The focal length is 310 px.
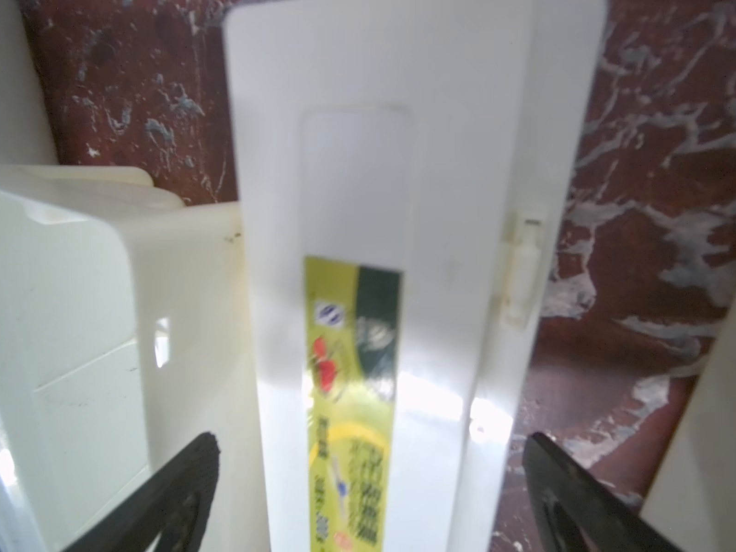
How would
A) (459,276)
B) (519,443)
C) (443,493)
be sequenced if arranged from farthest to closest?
1. (519,443)
2. (443,493)
3. (459,276)

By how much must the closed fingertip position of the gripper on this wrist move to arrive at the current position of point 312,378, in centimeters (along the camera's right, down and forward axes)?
(-1.9, -1.7, 0.8)

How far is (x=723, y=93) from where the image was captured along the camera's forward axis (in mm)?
76

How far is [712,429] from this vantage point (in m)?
0.099

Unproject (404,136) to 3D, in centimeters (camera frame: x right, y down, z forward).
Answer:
(0.9, -3.1, 7.4)

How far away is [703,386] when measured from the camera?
0.097m

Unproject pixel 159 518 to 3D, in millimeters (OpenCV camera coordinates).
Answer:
(-47, 51, 71)

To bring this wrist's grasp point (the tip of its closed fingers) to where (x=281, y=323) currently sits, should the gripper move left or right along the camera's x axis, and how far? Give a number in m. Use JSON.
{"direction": "left", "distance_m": 0.029}

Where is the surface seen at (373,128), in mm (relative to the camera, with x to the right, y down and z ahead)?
(1, -34, 75)

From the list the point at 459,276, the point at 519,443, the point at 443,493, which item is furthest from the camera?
the point at 519,443

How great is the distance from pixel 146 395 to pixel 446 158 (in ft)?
0.315

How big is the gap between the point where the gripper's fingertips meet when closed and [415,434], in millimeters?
15

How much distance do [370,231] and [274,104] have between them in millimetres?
40

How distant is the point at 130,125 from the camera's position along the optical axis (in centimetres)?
14.2

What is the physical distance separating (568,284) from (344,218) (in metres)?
0.076

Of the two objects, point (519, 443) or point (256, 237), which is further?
point (519, 443)

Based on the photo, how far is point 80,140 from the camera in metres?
0.156

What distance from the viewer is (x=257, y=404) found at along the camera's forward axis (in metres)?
0.119

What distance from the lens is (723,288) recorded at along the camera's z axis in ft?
0.288

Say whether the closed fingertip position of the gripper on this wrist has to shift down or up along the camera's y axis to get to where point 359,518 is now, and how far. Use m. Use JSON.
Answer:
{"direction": "down", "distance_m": 0.036}

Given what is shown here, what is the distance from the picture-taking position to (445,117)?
0.070 meters

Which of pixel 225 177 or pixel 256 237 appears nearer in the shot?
pixel 256 237

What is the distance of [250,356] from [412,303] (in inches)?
2.50

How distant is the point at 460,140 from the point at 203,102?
0.111 meters

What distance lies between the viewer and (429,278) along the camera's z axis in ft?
0.269

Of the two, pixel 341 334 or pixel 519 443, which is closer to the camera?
pixel 341 334

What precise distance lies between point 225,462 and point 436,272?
97mm
